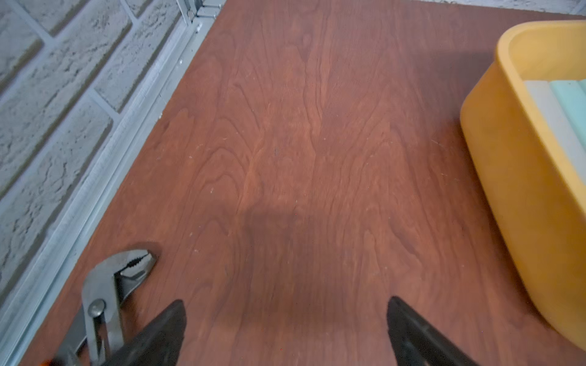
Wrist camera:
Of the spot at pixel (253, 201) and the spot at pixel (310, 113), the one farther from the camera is the spot at pixel (310, 113).
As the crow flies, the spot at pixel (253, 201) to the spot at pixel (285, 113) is 11 centimeters.
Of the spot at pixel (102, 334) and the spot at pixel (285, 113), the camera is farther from the spot at pixel (285, 113).
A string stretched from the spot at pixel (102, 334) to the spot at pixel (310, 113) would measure 25 centimeters.
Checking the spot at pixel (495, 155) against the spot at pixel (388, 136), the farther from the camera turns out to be the spot at pixel (388, 136).
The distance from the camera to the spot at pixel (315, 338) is 15 centimeters.
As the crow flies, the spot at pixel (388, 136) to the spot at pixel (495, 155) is 9 centimeters.
